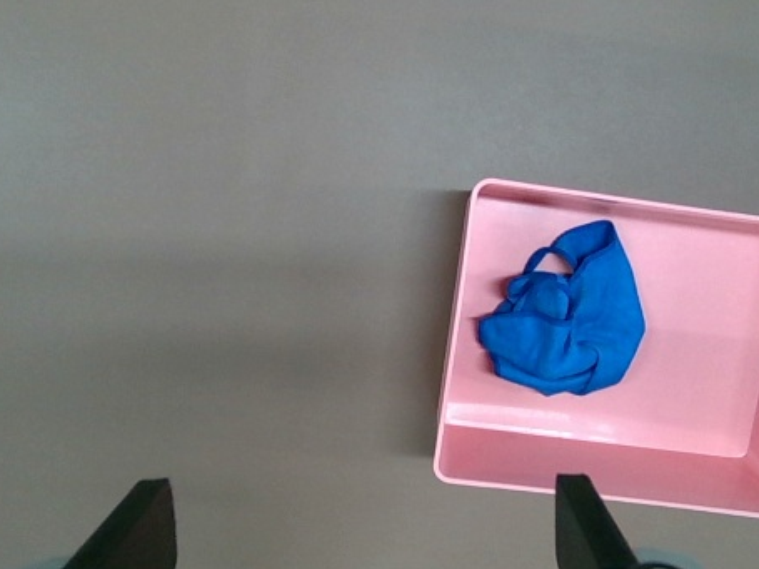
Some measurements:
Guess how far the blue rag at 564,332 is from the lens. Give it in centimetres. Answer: 55.4 cm
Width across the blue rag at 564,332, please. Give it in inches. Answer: 5.8 in
